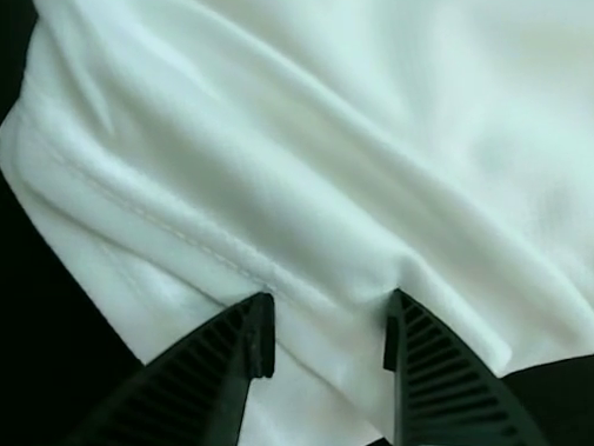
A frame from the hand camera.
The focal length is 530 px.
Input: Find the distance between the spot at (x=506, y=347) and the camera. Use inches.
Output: 5.9 in.
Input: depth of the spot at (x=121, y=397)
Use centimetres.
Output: Depth: 9.8 cm.
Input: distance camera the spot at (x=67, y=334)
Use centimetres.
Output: I'd estimate 13.5 cm.
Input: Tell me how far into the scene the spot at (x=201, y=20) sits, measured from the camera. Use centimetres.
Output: The camera is 12.9 cm from the spot at (x=201, y=20).
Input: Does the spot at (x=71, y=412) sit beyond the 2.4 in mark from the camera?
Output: yes
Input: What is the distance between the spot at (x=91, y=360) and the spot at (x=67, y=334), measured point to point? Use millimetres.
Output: It's about 9 mm.
